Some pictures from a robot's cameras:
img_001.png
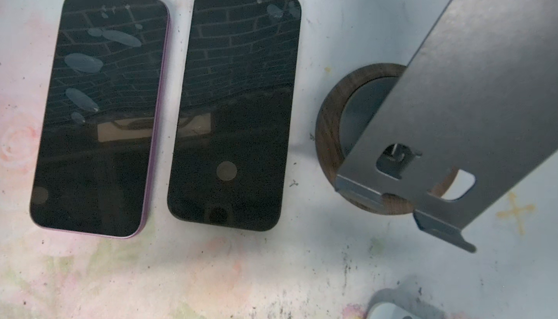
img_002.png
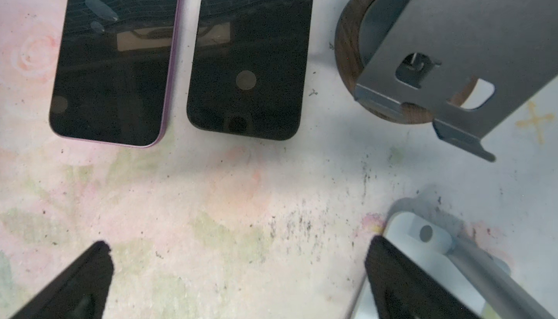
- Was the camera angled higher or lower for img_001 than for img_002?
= higher
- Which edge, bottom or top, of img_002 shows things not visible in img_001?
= bottom
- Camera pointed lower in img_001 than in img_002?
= no
